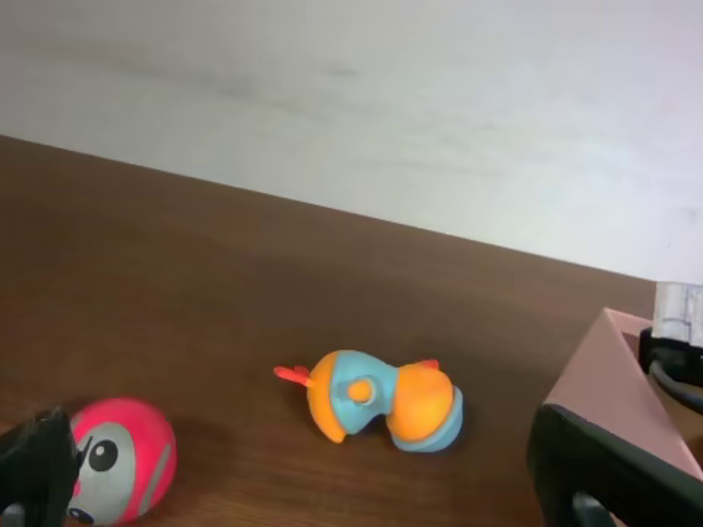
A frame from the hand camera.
Relative to my fingers, the orange-and-blue duck toy is on my right.
